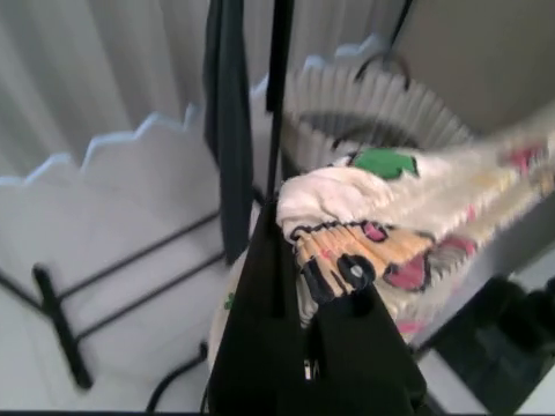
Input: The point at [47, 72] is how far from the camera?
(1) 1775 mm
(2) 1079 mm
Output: 2
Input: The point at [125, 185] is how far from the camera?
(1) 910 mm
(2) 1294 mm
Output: 2
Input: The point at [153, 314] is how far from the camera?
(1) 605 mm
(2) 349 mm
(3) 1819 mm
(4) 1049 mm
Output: 4
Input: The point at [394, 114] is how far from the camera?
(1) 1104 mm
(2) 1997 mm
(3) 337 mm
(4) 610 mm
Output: 1
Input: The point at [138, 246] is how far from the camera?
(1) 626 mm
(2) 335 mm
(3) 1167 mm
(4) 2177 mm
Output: 3
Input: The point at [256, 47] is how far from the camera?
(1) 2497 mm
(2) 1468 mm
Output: 2
